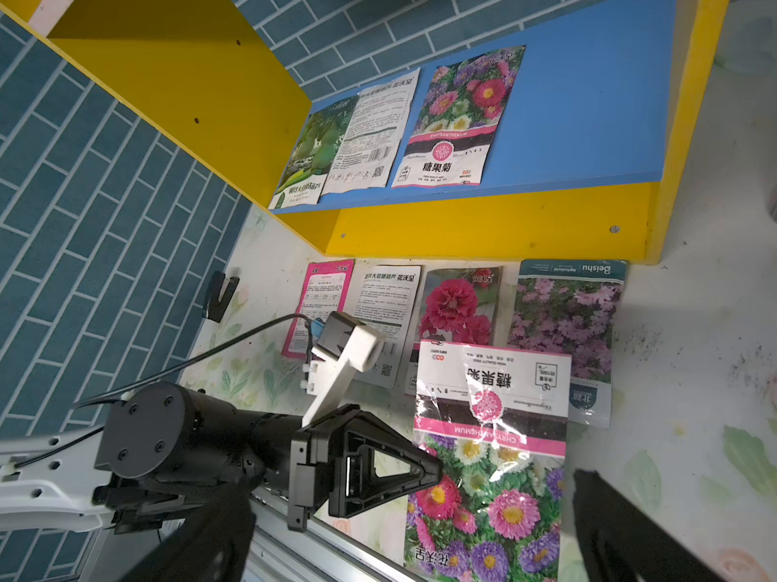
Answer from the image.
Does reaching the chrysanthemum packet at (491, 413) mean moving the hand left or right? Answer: Right
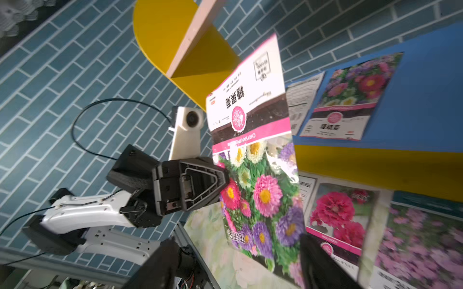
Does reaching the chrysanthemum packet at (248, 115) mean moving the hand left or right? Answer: Right
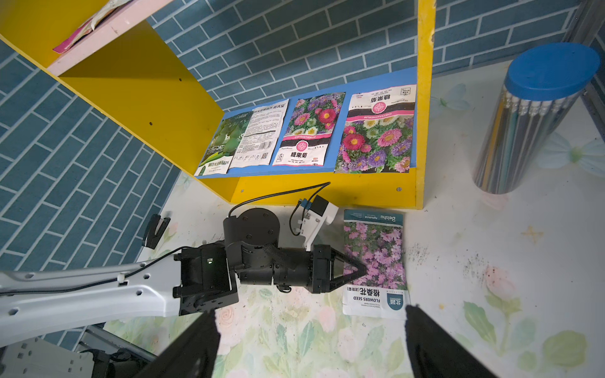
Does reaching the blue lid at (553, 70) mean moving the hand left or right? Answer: Right
